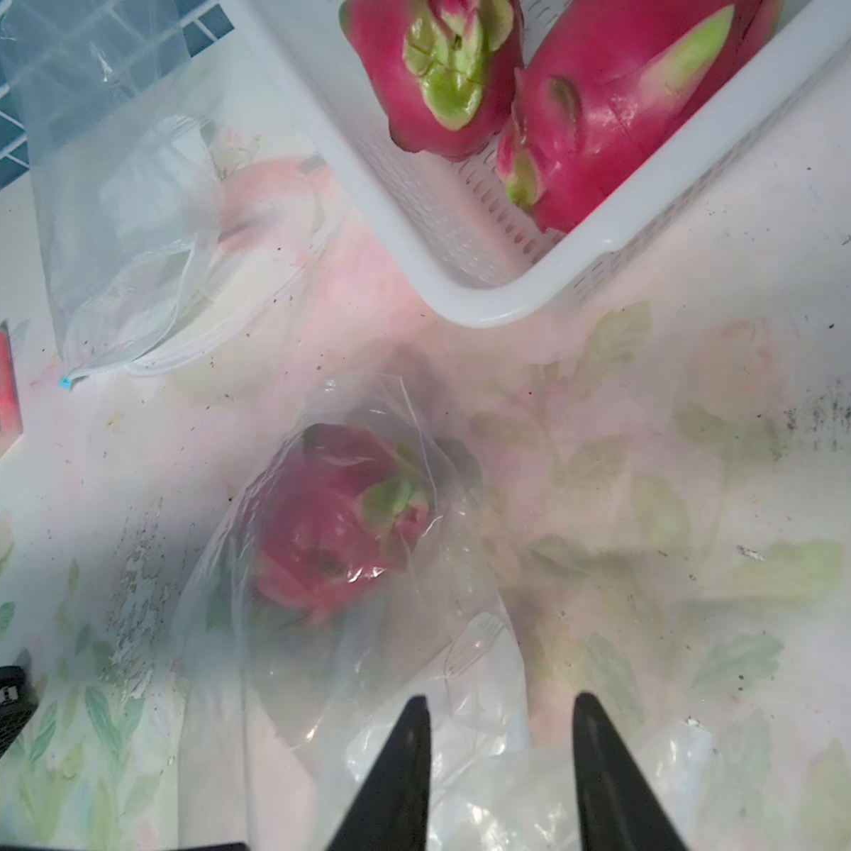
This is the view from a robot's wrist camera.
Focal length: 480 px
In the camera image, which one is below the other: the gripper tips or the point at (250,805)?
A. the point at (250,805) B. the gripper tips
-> A.
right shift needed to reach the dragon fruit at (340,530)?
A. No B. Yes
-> A.
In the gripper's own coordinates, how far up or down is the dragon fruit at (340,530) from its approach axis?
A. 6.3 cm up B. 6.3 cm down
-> B.
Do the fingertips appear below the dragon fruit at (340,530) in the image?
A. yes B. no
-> A.
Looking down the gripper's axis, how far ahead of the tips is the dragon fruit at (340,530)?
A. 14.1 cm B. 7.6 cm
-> A.
